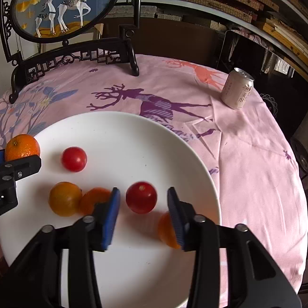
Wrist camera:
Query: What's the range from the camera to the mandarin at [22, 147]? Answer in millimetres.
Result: around 108 millimetres
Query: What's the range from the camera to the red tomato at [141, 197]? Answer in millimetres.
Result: around 121 millimetres
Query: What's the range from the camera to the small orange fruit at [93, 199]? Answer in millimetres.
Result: around 122 millimetres
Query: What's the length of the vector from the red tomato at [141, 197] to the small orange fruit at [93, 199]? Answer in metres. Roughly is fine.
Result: around 0.04 metres
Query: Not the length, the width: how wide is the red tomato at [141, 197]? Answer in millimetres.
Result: around 28 millimetres
